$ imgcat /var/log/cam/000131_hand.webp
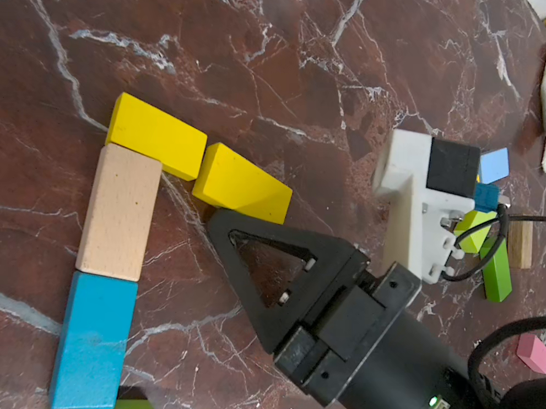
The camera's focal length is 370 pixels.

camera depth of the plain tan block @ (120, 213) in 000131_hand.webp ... 18.2 cm
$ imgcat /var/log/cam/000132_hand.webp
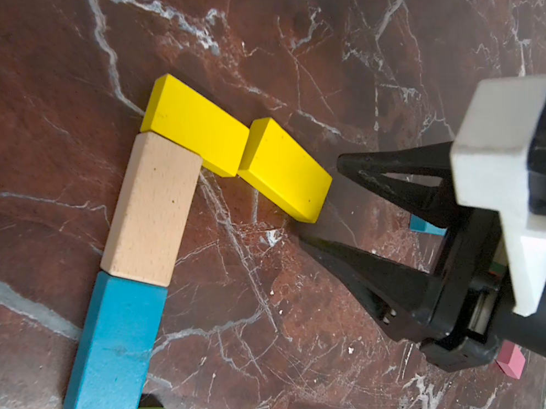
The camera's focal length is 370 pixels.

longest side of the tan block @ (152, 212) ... 5.9 cm
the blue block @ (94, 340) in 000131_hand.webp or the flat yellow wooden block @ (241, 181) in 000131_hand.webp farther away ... The flat yellow wooden block
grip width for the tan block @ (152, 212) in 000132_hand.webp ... 3.2 cm
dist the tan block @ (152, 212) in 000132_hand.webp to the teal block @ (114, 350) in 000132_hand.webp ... 5.8 cm
